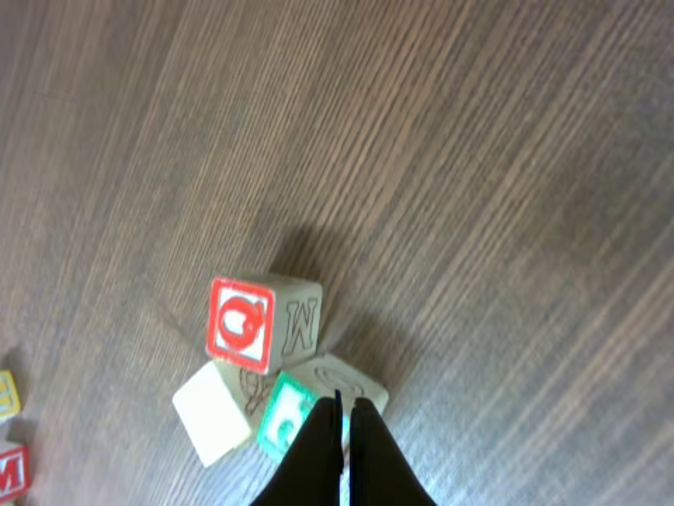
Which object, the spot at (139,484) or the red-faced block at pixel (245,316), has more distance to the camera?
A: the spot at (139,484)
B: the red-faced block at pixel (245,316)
A
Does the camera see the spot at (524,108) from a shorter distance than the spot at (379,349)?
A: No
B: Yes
B
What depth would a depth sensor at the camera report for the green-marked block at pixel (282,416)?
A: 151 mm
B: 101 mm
A
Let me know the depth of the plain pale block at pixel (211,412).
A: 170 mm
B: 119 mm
A
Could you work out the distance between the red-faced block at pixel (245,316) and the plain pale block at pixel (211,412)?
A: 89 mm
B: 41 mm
B
